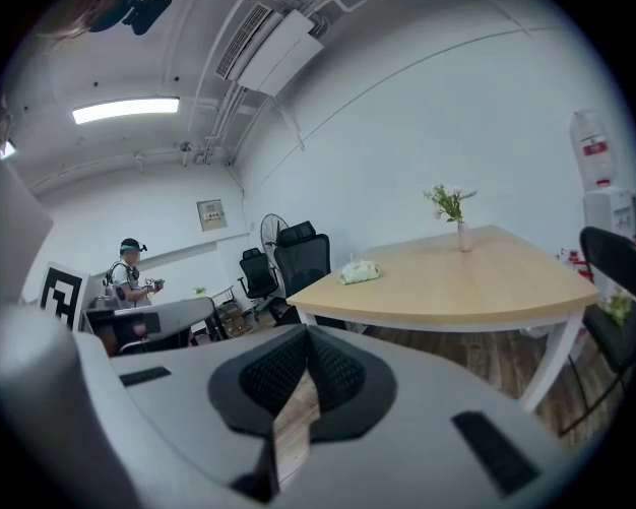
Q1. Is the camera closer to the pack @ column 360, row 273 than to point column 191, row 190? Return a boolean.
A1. True

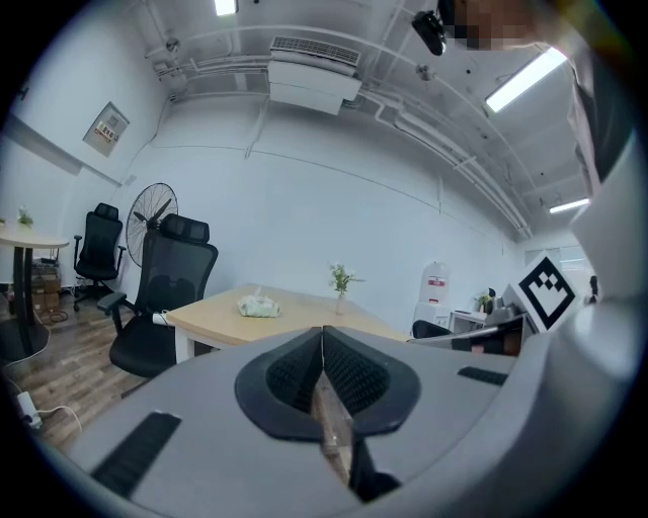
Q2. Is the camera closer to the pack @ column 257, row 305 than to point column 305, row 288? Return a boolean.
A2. True

